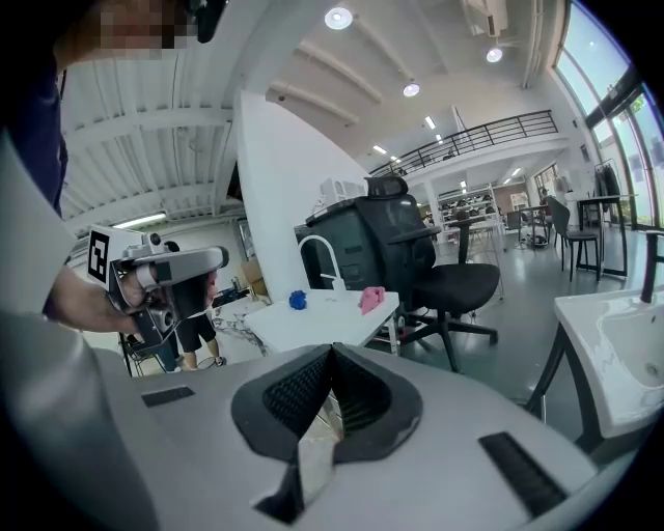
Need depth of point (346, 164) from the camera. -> 292.3 cm
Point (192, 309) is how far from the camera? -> 16.4 cm
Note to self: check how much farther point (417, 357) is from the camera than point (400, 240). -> 22.8 cm
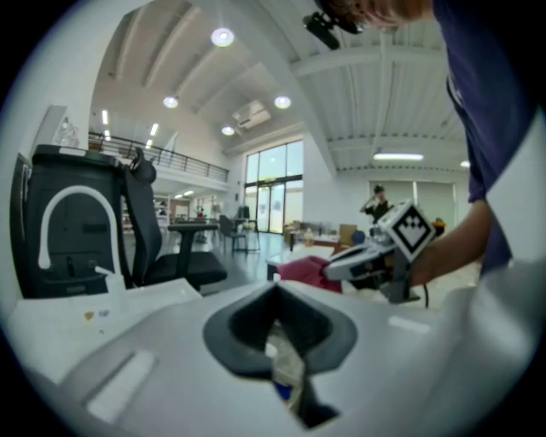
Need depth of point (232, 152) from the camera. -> 630.3 cm
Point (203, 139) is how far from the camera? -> 510.4 cm
